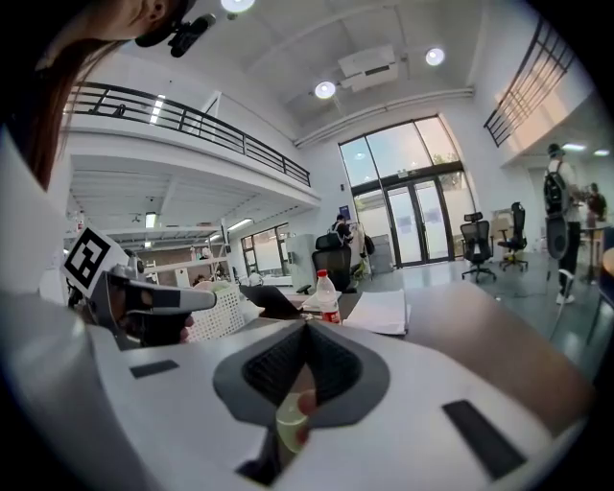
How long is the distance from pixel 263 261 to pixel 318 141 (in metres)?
4.79

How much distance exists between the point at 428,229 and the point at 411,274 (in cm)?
138.4

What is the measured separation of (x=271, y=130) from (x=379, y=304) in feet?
15.12

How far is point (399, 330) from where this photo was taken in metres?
0.36

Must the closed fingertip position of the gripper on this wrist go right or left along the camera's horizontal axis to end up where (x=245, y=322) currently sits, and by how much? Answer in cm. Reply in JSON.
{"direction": "left", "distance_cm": 27.9}

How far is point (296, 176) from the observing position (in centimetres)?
384.3

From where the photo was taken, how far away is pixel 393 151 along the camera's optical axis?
332.0 centimetres

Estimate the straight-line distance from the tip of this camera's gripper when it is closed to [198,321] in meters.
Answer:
0.51

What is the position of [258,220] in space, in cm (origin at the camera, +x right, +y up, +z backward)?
(-187.7, 107.8, -519.6)

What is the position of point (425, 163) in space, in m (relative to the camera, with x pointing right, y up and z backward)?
(3.161, 2.314, -2.943)

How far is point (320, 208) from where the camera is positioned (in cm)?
430.3

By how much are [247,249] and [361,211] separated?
15.067 feet

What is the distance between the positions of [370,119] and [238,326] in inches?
217.80

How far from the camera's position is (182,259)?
4.14 m

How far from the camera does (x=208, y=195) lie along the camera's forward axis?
2.47 m

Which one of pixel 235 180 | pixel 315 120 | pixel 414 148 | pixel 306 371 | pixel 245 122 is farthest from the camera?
pixel 315 120

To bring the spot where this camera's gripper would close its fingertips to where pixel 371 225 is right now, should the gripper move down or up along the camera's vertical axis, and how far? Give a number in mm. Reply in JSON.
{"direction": "up", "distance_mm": 702}

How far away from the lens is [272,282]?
5057mm

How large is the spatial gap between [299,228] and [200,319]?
4375 millimetres

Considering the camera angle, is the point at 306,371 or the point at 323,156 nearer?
the point at 306,371

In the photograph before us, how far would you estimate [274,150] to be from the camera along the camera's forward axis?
3.26 meters

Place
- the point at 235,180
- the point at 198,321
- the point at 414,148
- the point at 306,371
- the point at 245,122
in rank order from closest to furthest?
1. the point at 306,371
2. the point at 198,321
3. the point at 235,180
4. the point at 245,122
5. the point at 414,148

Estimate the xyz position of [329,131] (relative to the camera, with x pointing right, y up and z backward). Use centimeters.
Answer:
(63.4, 356.0, -366.9)

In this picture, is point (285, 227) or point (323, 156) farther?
point (285, 227)

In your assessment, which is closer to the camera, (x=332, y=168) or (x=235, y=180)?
(x=235, y=180)

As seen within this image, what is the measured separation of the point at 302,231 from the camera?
4630 millimetres

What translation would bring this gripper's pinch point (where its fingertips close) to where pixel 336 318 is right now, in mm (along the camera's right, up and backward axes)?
(99, -181, -344)
